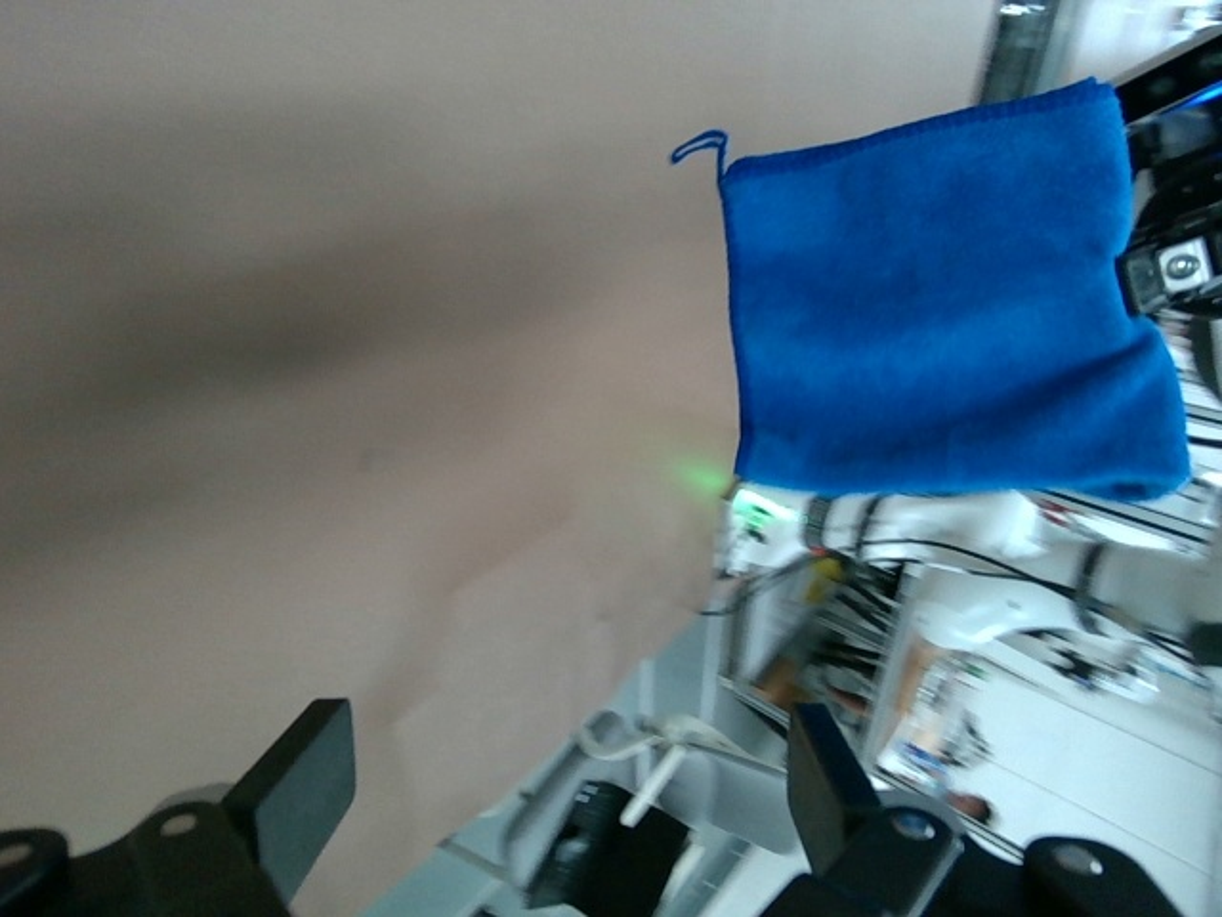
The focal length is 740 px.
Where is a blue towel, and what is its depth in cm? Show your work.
Position in the image: (936, 333)
Opposite edges: (907, 127), (956, 492)
Apparent span = sqrt((956 - 907)**2 + (492 - 127)**2) = 368 px
Real span ~ 15.7 cm
Depth = focal length * real span / apparent span = 740 * 15.7 / 368 = 31.6 cm
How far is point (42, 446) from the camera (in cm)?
41.3
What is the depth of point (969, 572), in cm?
92.4
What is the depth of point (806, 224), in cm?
32.8
